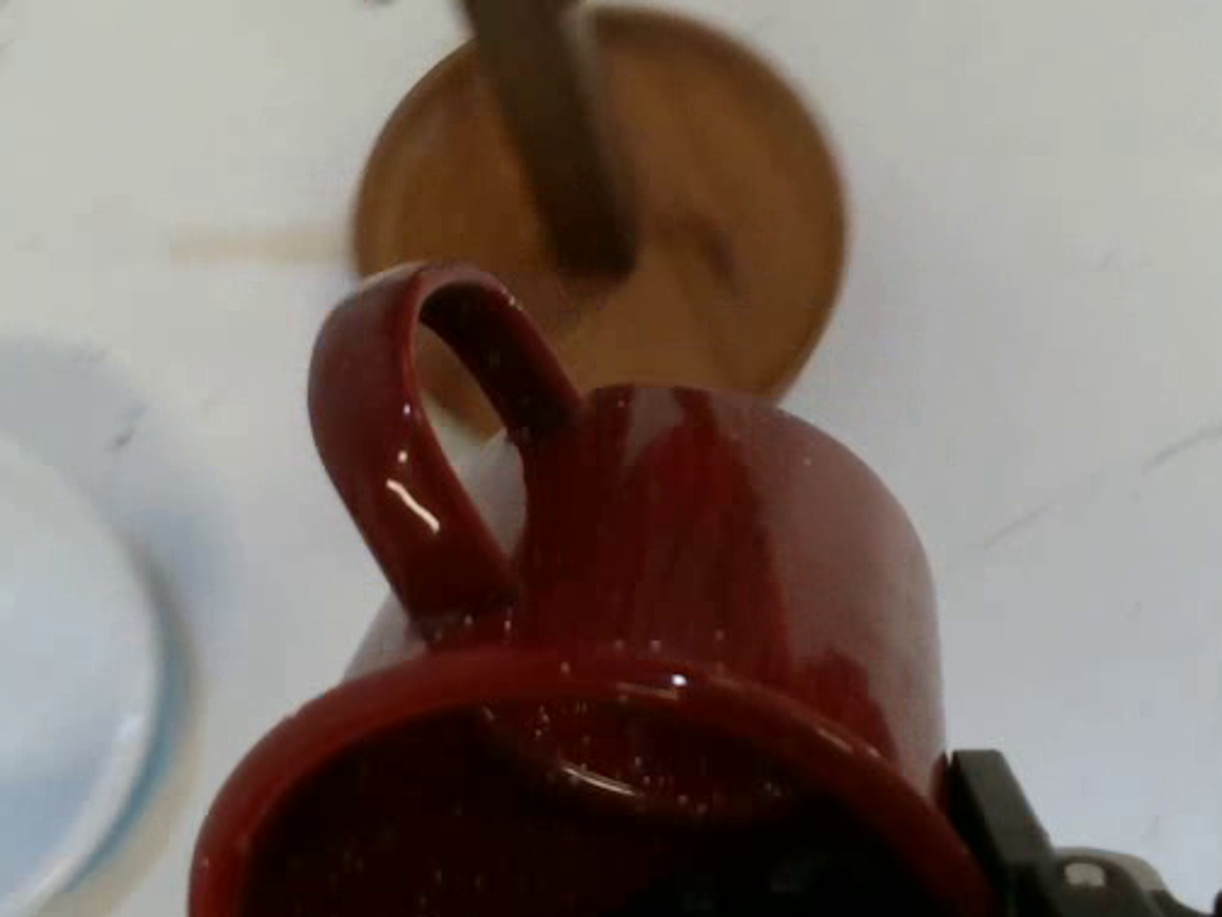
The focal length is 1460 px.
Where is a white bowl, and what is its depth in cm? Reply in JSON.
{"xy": [6, 678], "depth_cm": 44.0}
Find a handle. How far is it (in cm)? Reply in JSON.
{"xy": [420, 450], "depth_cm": 13.4}
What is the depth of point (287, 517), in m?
0.448
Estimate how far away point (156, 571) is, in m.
0.450
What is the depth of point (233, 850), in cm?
14.3
